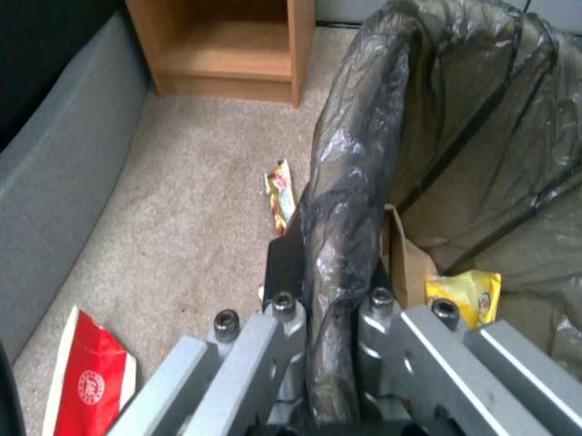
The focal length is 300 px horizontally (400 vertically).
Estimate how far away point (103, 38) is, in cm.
64.3
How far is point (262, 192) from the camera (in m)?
0.67
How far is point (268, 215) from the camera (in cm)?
63.7
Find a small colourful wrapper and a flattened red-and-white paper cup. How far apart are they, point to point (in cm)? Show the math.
Small colourful wrapper: at (279, 195), depth ≈ 60.1 cm
Flattened red-and-white paper cup: at (88, 376), depth ≈ 49.0 cm
Difference in the image plane ≈ 39.0 cm
Depth difference = 60.1 − 49.0 = 11.1 cm
Total distance = √(difference in the image plane² + depth difference²) = √(39.0² + 11.1²) = 40.5 cm
